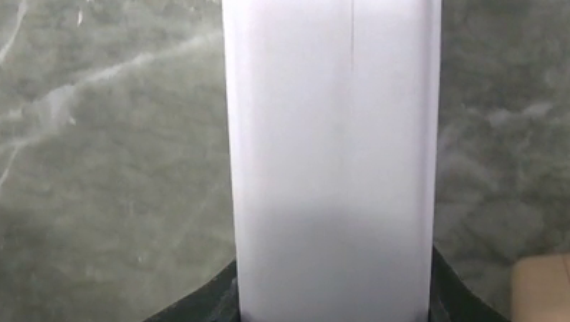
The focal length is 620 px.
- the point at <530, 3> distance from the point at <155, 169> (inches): 5.2
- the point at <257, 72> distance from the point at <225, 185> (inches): 5.1
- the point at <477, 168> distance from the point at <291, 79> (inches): 4.5
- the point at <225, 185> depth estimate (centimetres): 21.2
